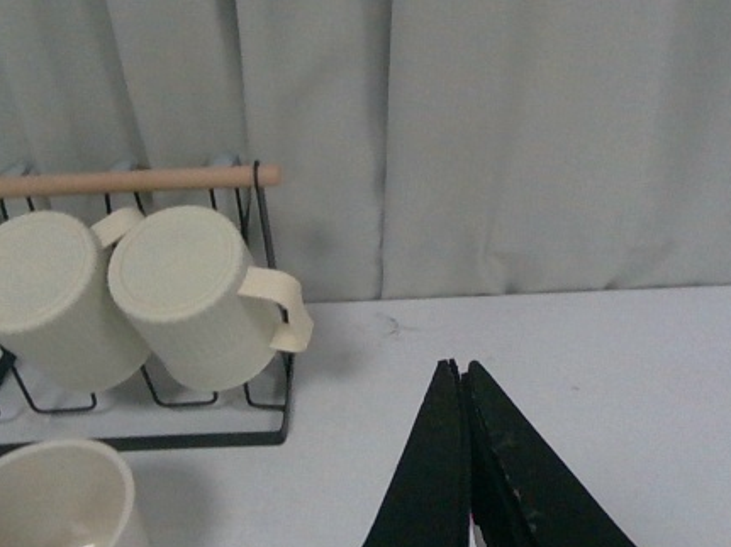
**Question:** Test: the cup @ (216, 315) width greater than 150 millimetres?
Options: Yes | No
**Answer:** No

**Question:** How long is the cup @ (216, 315) in actual size?
Options: 722 millimetres | 118 millimetres | 216 millimetres | 394 millimetres
**Answer:** 118 millimetres

